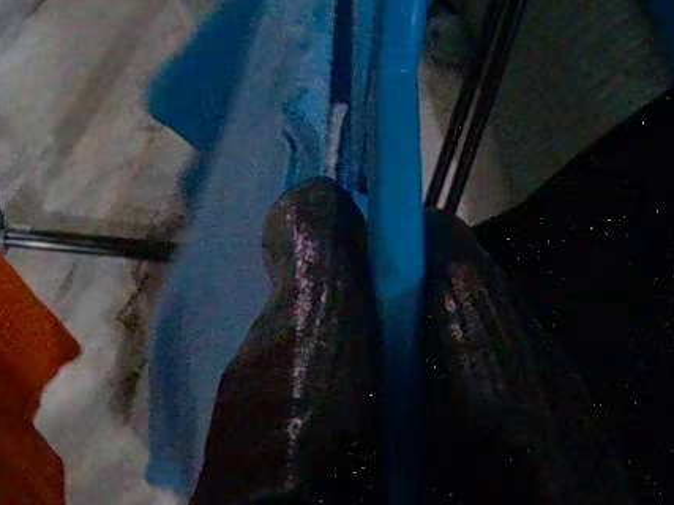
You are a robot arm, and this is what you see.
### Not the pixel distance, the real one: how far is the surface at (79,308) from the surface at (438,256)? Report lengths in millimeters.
816

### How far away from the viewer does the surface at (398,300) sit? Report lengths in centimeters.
7.2

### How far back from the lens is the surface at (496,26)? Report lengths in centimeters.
70.0

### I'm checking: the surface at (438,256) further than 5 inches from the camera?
No

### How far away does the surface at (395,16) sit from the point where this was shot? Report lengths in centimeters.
7.9

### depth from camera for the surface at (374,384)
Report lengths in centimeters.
6.4

